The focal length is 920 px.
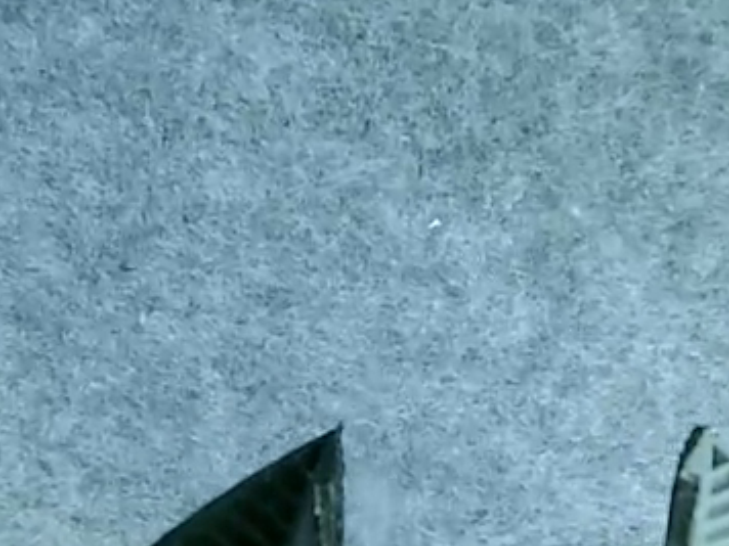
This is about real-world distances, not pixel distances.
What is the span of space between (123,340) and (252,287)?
1.22 inches

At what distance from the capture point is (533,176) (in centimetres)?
18.3

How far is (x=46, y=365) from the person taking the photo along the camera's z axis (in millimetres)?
202

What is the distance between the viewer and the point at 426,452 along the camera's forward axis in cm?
20.8

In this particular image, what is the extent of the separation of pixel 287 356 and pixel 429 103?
0.062m

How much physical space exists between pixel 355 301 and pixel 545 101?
56 millimetres

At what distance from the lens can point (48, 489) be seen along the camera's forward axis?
8.51 inches

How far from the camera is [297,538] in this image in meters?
0.110

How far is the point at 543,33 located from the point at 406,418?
0.086 metres

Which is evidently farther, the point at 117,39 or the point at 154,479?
the point at 154,479

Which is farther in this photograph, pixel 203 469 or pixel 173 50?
pixel 203 469

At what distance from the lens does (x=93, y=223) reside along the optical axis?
189mm

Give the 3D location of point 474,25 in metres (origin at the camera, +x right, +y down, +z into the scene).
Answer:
(0.020, -0.045, 0.171)

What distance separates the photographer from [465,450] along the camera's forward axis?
20.7cm

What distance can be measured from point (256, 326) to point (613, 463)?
0.087m

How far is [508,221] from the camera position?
18.6 centimetres

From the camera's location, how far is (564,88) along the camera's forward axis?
176 millimetres

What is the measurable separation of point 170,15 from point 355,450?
100 millimetres

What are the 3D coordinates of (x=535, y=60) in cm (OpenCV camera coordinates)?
(3.2, -3.9, 17.4)

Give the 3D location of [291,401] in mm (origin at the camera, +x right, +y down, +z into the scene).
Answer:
(-16, 29, 204)
